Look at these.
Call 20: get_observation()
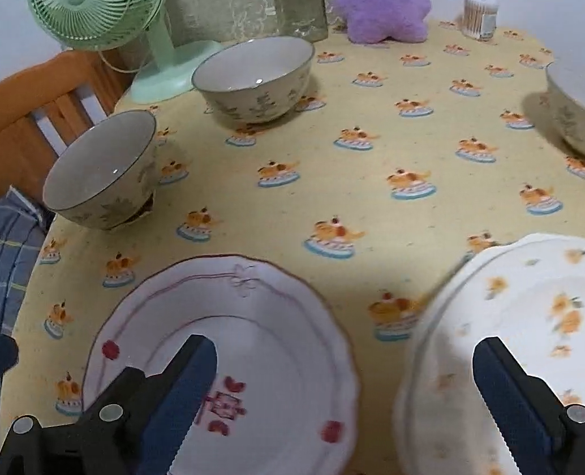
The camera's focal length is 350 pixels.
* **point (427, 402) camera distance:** 0.14 m
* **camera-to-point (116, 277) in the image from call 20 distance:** 0.27 m
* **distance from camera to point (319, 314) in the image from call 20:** 0.19 m
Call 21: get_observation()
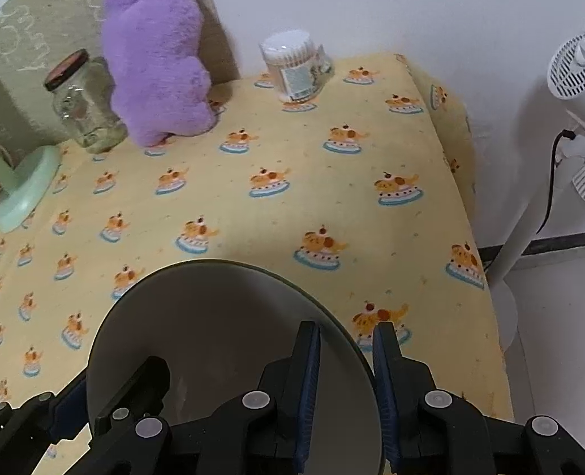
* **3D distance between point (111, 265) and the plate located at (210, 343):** 0.23 m
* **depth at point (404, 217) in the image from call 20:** 0.25 m
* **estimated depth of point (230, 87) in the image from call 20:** 0.35 m
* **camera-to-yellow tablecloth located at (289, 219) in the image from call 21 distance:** 0.29 m
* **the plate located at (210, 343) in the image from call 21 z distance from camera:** 0.14 m
